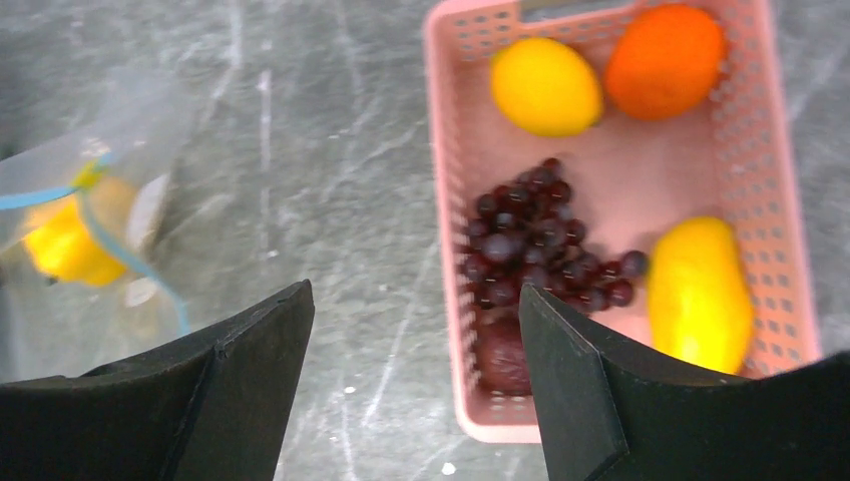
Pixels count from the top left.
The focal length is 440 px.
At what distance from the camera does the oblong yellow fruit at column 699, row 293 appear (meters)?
~0.282 m
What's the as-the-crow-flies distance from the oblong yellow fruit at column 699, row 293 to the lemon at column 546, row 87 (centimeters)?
~17.1 cm
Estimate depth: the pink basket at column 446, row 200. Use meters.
~0.291 m
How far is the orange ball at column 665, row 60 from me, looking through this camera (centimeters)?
~27.5 cm
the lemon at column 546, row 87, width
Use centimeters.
~7.9 cm
